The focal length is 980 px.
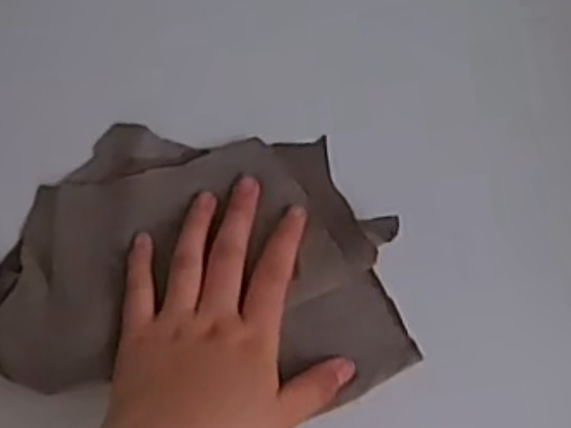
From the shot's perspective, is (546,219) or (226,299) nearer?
(226,299)

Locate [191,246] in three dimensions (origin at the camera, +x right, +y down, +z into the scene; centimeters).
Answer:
(-4.6, 1.6, 47.7)

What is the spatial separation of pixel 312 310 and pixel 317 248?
3.1 cm

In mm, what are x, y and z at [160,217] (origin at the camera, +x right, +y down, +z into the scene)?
(-64, 2, 497)

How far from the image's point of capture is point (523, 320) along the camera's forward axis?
0.54 m

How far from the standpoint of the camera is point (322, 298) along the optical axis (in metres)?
0.49

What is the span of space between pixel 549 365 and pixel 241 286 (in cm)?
17.4

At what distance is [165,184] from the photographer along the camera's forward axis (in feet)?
1.64

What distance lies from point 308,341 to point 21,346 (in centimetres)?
13.9

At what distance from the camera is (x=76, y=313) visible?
1.543ft

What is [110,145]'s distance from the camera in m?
0.51

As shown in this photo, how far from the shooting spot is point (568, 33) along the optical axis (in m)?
0.55

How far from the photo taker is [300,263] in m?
0.48

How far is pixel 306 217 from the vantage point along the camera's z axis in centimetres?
49.3

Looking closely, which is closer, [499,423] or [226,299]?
[226,299]

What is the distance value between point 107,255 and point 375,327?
0.452 ft

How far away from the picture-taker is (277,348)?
1.517 feet

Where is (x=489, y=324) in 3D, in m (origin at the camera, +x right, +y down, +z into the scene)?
(0.110, 0.059, 0.542)

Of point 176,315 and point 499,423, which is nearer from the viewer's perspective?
point 176,315

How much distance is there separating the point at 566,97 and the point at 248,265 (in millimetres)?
205

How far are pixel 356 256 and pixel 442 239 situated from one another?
0.311 ft
